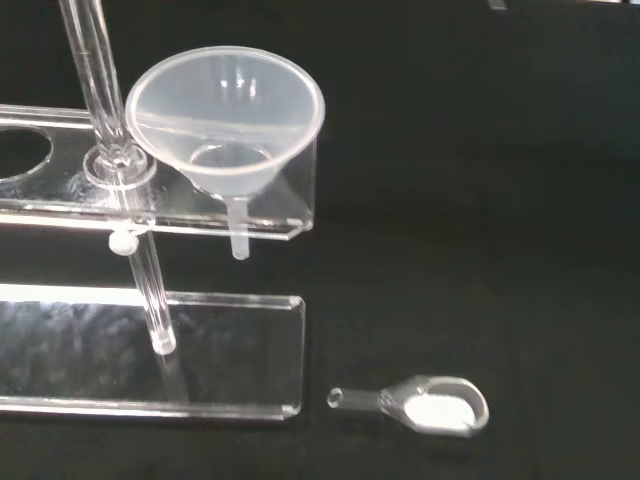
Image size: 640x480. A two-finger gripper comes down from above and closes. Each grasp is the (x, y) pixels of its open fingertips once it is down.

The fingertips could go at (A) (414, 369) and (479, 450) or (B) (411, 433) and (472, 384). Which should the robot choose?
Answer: A

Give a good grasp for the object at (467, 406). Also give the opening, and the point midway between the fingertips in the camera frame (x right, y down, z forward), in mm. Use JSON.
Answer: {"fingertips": [[430, 427], [444, 369]], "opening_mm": 47, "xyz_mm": [80, 109, 426]}

